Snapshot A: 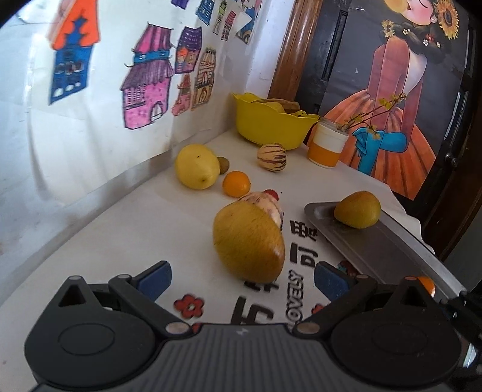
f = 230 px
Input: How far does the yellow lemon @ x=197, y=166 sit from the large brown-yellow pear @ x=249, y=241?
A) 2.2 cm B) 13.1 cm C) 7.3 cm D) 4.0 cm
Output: B) 13.1 cm
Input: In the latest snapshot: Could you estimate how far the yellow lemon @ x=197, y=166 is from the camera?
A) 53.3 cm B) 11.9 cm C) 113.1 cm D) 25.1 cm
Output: D) 25.1 cm
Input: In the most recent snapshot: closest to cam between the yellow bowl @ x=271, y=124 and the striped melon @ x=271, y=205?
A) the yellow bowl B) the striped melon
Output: B) the striped melon
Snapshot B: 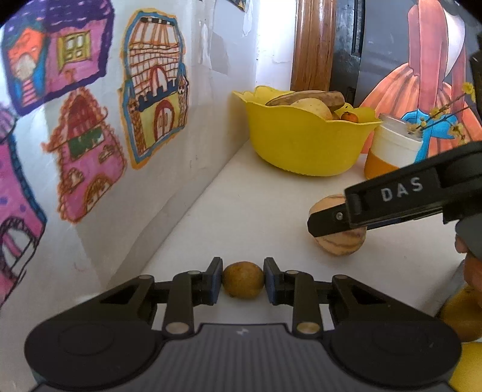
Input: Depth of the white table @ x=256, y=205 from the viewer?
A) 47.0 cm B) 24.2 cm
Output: B) 24.2 cm
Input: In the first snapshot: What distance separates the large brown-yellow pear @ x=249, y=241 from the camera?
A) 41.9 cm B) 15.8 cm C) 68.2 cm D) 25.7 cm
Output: B) 15.8 cm
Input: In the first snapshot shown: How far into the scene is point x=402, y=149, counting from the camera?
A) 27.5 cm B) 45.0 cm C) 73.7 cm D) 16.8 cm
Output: C) 73.7 cm
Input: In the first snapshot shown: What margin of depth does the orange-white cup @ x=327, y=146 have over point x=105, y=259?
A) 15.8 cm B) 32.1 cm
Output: B) 32.1 cm
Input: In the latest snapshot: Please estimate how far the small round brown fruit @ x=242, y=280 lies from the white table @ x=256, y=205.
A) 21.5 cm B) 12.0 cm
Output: B) 12.0 cm
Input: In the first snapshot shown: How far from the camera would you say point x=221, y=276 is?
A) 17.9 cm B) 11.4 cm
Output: A) 17.9 cm
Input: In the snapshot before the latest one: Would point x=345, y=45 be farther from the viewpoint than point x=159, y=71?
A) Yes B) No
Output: A) Yes
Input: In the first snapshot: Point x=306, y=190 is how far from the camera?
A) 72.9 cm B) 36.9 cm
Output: B) 36.9 cm
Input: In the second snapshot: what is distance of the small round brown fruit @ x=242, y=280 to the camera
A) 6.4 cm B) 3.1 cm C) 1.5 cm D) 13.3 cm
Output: D) 13.3 cm
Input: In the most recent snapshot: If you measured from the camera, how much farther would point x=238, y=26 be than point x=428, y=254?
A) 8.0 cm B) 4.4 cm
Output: B) 4.4 cm
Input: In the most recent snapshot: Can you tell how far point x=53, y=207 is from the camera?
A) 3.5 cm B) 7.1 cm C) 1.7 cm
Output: B) 7.1 cm
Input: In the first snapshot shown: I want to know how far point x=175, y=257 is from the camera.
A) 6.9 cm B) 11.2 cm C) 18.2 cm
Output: C) 18.2 cm
